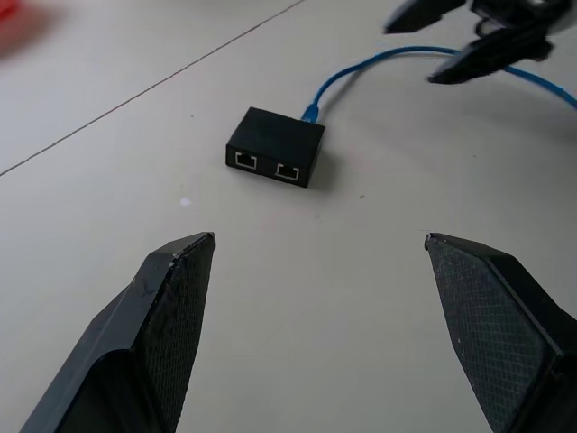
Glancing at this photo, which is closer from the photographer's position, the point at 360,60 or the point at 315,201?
the point at 315,201

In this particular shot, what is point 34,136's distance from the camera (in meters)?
0.218

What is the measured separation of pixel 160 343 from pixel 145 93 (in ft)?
0.782

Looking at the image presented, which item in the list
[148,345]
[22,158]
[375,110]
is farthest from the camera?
[375,110]

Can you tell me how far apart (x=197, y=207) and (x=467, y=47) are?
0.199 meters

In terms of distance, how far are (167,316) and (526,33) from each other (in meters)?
0.264

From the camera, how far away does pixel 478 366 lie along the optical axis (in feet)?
0.242

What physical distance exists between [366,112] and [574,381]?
24.1 centimetres

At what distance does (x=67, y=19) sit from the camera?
30.6 cm

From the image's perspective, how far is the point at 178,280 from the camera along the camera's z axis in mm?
72

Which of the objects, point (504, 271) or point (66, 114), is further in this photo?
point (66, 114)

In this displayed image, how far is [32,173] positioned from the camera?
0.201 metres

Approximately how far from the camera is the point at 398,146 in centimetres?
25.1

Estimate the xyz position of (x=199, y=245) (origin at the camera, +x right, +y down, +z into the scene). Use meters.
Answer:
(-0.021, 0.007, 0.087)

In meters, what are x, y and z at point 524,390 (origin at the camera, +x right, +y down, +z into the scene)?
(0.041, 0.030, 0.061)

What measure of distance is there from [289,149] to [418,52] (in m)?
0.209

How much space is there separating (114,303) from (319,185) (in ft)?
0.557

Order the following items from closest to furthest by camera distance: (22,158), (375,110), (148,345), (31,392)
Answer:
(148,345), (31,392), (22,158), (375,110)

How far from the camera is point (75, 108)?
0.238m

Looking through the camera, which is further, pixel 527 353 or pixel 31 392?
pixel 31 392

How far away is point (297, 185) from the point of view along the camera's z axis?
0.219 metres

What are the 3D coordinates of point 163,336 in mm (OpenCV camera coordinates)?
(-23, 22, 65)

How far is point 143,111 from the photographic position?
9.64 inches
